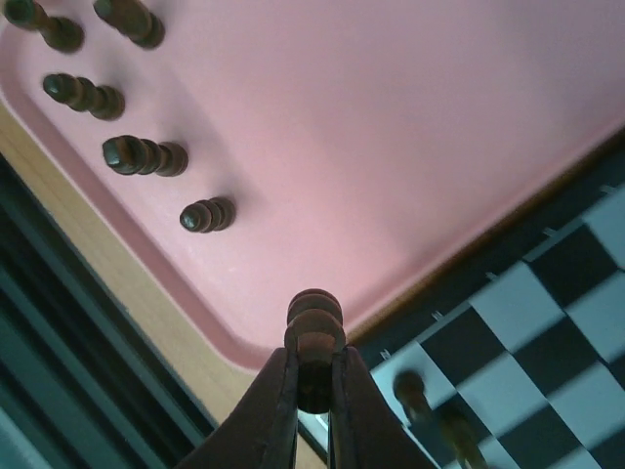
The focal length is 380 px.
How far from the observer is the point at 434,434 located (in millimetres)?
192

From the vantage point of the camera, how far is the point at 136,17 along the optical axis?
163mm

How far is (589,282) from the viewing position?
0.18 meters

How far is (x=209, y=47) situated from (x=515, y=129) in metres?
0.15

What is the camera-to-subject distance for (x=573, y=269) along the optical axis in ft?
0.59

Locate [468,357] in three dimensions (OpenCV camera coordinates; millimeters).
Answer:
(76, 60, 186)

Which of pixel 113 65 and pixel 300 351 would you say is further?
pixel 113 65

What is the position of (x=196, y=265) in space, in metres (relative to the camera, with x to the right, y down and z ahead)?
(-0.061, 0.017, 0.201)

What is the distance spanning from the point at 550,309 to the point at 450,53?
132mm

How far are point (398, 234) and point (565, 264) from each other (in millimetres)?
79

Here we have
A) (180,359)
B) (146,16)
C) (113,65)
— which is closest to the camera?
(146,16)

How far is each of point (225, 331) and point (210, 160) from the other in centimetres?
9.0

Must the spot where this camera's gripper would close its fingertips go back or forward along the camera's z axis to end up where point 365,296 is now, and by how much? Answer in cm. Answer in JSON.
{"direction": "forward", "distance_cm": 10.1}

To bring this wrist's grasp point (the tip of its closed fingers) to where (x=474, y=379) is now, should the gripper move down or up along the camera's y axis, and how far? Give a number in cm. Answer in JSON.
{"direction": "down", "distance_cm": 3.8}

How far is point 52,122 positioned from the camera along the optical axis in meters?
0.19

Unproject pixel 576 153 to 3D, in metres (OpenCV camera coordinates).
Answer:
(0.126, -0.038, 0.181)

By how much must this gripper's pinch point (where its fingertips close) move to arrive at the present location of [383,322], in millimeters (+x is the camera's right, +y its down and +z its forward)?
(35, 12, 100)

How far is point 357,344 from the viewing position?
0.20 metres

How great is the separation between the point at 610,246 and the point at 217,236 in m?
0.19

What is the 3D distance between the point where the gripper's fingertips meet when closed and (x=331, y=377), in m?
0.01

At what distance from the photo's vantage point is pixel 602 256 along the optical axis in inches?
7.00

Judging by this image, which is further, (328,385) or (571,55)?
(571,55)

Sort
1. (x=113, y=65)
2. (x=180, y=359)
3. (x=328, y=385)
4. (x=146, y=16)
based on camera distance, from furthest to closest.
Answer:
(x=180, y=359) → (x=113, y=65) → (x=146, y=16) → (x=328, y=385)

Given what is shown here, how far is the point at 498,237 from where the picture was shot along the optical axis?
186mm

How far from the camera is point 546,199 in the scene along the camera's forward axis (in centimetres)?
18.3

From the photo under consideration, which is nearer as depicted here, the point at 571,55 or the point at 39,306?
the point at 571,55

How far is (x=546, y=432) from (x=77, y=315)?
256mm
